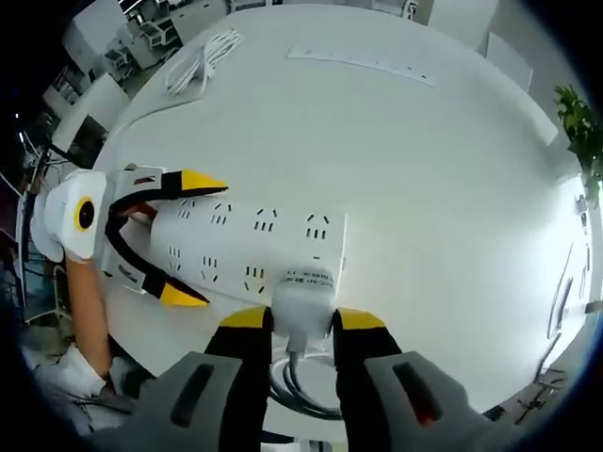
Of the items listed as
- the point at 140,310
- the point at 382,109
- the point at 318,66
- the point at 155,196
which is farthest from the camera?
the point at 318,66

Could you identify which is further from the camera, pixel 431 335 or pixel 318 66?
pixel 318 66

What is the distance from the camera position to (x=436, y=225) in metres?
0.176

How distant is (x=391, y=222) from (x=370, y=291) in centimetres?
6.8

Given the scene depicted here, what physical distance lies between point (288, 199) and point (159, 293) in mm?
153

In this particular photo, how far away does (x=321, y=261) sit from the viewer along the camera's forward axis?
0.478 ft

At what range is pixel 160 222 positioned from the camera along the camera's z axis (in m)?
0.164

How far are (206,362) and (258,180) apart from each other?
173mm

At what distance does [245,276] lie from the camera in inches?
5.90

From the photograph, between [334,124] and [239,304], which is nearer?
[239,304]

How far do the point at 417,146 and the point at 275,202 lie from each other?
0.596 feet

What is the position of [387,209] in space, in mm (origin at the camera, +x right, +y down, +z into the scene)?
(83, -19, 183)

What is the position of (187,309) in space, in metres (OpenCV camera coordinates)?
(-0.120, 0.084, 0.171)

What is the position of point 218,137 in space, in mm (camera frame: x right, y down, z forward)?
(-106, -114, 217)

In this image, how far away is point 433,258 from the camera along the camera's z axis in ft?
0.551

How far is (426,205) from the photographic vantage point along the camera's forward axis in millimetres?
181

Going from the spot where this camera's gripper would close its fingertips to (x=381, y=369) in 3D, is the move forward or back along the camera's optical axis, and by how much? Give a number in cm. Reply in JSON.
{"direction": "back", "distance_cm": 7.2}

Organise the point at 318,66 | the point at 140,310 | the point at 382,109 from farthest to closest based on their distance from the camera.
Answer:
the point at 318,66 → the point at 382,109 → the point at 140,310

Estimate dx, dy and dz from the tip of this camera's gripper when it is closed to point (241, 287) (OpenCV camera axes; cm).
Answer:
(-6.0, -0.8, 2.4)

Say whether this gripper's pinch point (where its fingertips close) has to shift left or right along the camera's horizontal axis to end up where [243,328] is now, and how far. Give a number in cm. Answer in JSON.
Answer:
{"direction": "left", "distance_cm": 3.9}

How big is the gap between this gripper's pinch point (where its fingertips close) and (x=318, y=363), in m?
0.073

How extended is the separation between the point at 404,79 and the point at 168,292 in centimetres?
43.1

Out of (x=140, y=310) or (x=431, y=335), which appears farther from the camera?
(x=140, y=310)

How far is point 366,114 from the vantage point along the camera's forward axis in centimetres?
21.3

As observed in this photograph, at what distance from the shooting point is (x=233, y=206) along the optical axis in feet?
0.541

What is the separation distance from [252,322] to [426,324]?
167 mm

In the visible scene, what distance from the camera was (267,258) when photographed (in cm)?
15.0
